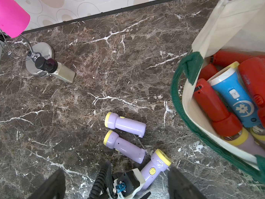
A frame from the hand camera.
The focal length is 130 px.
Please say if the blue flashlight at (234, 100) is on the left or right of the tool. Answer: Right
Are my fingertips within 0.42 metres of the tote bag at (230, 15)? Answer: Yes
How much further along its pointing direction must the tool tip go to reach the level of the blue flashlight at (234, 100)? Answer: 16.9 centimetres
